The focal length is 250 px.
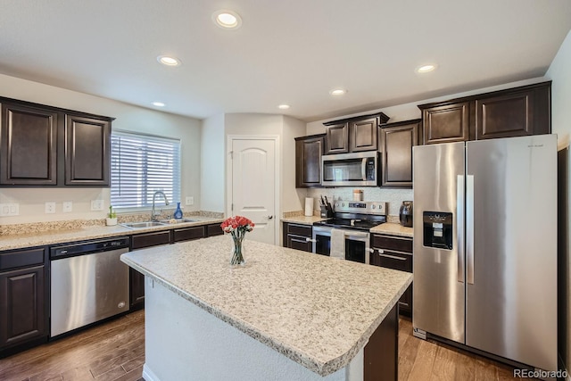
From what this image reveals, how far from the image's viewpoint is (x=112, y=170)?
328 centimetres

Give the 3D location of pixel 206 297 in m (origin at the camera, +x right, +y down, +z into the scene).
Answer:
(-0.35, 0.47, 1.12)

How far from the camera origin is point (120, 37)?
1.84 m

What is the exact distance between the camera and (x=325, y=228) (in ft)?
10.8

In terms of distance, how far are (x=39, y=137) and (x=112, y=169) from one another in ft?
2.86

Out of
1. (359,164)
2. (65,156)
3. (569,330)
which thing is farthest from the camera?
(359,164)

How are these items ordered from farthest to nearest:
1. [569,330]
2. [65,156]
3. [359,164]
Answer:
[359,164]
[65,156]
[569,330]

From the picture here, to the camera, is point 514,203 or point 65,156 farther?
point 65,156

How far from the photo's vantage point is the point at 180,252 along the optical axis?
1.89 metres

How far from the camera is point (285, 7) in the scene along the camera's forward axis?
155cm

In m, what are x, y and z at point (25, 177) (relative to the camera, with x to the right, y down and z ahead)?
(-2.46, -0.13, 2.39)

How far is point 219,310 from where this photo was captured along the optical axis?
1.02m

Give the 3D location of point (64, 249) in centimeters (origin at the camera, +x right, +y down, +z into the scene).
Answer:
(-204, 54, 233)

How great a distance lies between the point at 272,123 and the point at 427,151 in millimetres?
2216

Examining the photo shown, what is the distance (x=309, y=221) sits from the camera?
355cm

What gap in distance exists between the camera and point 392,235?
2771mm

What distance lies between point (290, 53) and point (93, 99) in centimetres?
256

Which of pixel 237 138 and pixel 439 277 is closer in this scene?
pixel 439 277

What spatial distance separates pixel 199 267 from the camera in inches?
60.8

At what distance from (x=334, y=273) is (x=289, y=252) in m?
0.51

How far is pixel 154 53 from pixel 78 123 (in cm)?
135

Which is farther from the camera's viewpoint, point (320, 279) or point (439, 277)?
point (439, 277)

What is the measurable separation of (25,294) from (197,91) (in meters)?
2.47
